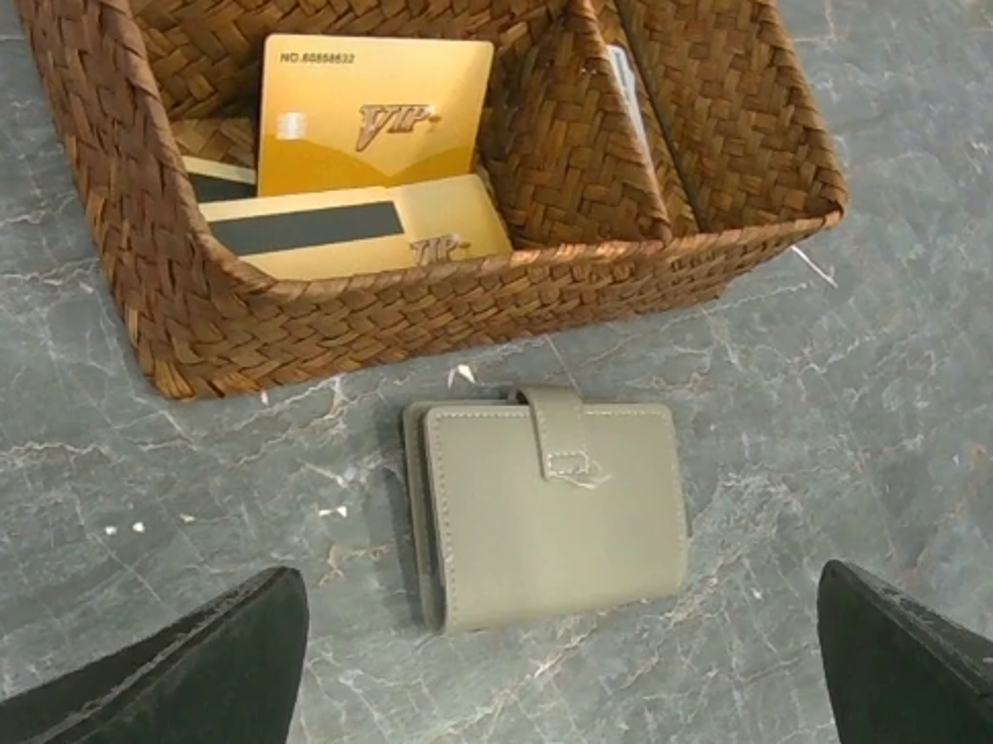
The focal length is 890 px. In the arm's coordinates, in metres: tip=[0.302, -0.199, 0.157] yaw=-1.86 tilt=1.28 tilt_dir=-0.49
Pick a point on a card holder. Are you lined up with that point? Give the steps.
Card holder: pixel (541, 472)
Where the gripper would land if it went straight down: (295, 673)
Error right in the image ~ 0.071 m
Error up in the image ~ 0.070 m
Image right, in the arm's axes = (cos(yaw), sin(yaw)) = (cos(-1.86), sin(-1.86)) = (-0.285, -0.958)
Image up, in the arm's axes = (-sin(yaw), cos(yaw)) = (0.958, -0.285)
Move = error right * image right + error up * image up = 0.071 * (-0.285, -0.958) + 0.070 * (0.958, -0.285) = (0.047, -0.088) m
New position = tip + move = (0.302, -0.199) + (0.047, -0.088) = (0.349, -0.287) m
Distance to move = sqrt(0.047**2 + (-0.088)**2) = 0.100 m
Lined up (within 0.02 m)? 0.100 >= 0.02, so no
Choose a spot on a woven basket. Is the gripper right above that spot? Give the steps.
Woven basket: pixel (144, 99)
Where the gripper would land if it went straight down: (295, 673)
Error right in the image ~ -0.071 m
Error up in the image ~ 0.116 m
Image right, in the arm's axes = (cos(yaw), sin(yaw)) = (cos(-1.86), sin(-1.86)) = (-0.285, -0.958)
Image up, in the arm's axes = (-sin(yaw), cos(yaw)) = (0.958, -0.285)
Move = error right * image right + error up * image up = -0.071 * (-0.285, -0.958) + 0.116 * (0.958, -0.285) = (0.131, 0.035) m
New position = tip + move = (0.302, -0.199) + (0.131, 0.035) = (0.433, -0.164) m
Distance to move = sqrt(0.131**2 + 0.035**2) = 0.136 m
Lined up (within 0.02 m)? 0.136 >= 0.02, so no
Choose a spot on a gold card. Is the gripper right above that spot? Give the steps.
Gold card: pixel (373, 103)
Where the gripper would land if it went straight down: (295, 673)
Error right in the image ~ -0.003 m
Error up in the image ~ 0.181 m
Image right, in the arm's axes = (cos(yaw), sin(yaw)) = (cos(-1.86), sin(-1.86)) = (-0.285, -0.958)
Image up, in the arm's axes = (-sin(yaw), cos(yaw)) = (0.958, -0.285)
Move = error right * image right + error up * image up = -0.003 * (-0.285, -0.958) + 0.181 * (0.958, -0.285) = (0.174, -0.049) m
New position = tip + move = (0.302, -0.199) + (0.174, -0.049) = (0.476, -0.248) m
Distance to move = sqrt(0.174**2 + (-0.049)**2) = 0.181 m
Lined up (within 0.02 m)? 0.181 >= 0.02, so no
